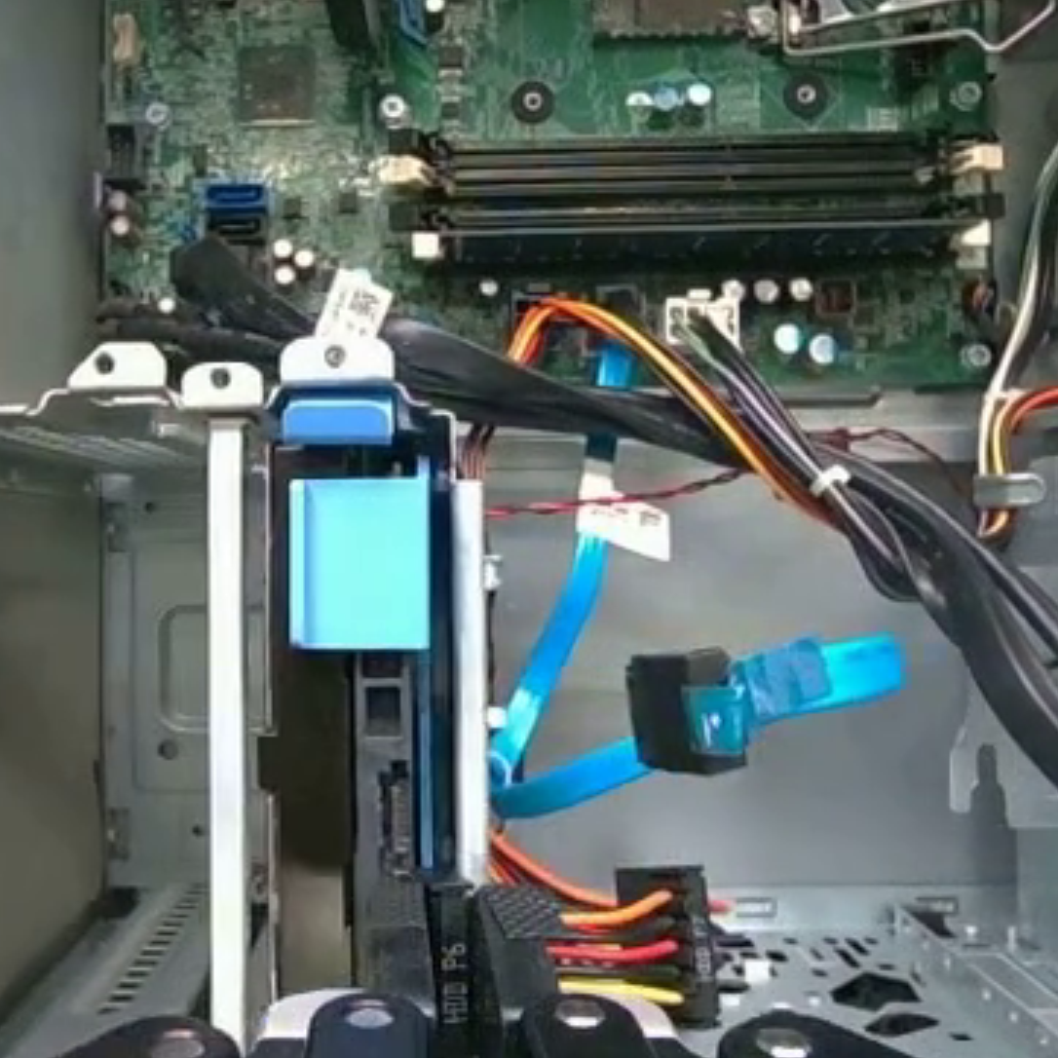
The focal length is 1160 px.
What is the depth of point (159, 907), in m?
0.297
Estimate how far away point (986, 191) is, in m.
0.310
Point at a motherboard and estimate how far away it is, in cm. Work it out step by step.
Location: (448, 42)
Edges: (106, 87), (989, 87)
Apparent size = 989 − 106 = 883 px
True size ≈ 24.4 cm
Depth = focal length × true size / apparent size = 1160 × 24.4 / 883 = 32.1 cm
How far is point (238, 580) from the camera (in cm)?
18.1
